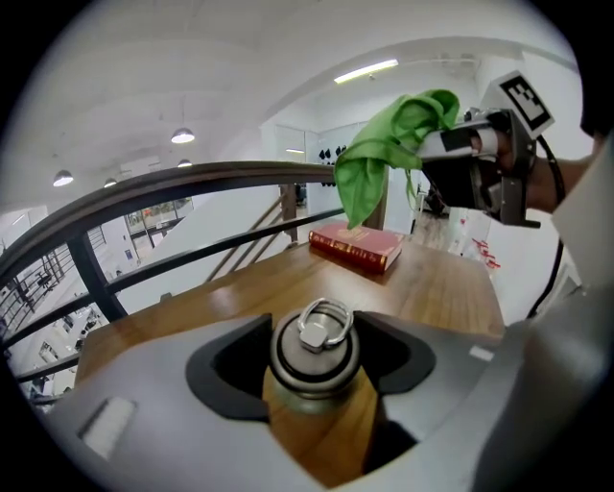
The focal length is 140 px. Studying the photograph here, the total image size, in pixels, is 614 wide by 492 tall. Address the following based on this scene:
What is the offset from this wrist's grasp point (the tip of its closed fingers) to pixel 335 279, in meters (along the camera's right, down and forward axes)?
(0.050, 0.028, 0.211)

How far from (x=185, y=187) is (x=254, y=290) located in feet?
0.986

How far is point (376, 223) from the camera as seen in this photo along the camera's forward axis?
1256 mm

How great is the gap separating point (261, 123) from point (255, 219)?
2.066 m

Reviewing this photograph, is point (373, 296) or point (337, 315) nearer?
point (337, 315)

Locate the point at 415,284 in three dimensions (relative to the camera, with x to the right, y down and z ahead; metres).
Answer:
(0.242, 0.094, 0.279)

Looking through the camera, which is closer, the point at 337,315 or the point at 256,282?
the point at 337,315

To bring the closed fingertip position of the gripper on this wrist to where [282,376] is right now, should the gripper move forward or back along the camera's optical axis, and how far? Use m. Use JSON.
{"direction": "back", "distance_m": 0.036}

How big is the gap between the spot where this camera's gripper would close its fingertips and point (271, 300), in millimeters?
184

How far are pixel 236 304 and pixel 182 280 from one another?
1.858 metres

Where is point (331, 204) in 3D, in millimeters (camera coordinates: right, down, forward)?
(576, -1074, 3772)

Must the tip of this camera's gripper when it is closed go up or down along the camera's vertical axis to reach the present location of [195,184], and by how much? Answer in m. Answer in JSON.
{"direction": "up", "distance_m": 0.200}

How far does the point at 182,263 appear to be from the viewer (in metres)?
0.321

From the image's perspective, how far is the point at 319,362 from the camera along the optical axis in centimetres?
8.0

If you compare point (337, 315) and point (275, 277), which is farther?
point (275, 277)

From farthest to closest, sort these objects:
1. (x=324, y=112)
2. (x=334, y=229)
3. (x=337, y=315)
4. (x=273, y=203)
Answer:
(x=324, y=112), (x=273, y=203), (x=334, y=229), (x=337, y=315)

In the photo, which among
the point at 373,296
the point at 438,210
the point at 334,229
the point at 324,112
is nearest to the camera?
the point at 373,296

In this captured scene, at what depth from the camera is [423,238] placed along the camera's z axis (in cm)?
251.7

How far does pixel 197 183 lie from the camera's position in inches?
11.26

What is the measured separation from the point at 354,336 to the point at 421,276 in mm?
327

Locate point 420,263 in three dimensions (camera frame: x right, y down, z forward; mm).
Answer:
(320, 58, 354)

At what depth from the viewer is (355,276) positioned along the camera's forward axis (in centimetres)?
32.8

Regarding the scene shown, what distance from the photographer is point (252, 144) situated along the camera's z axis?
2698 millimetres

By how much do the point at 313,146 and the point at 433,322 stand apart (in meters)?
4.246

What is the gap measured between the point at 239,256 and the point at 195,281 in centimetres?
67.5

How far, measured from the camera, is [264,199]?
6.484 feet

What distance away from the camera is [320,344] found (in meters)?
0.082
